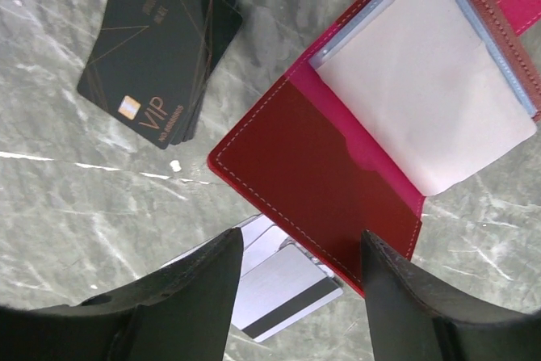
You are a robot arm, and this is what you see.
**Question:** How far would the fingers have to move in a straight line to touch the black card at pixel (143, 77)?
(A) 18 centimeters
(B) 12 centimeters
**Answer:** B

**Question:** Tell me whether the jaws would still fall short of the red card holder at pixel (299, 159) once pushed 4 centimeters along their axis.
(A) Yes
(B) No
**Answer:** B

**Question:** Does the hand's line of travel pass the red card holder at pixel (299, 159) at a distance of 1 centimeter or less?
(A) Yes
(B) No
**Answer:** B

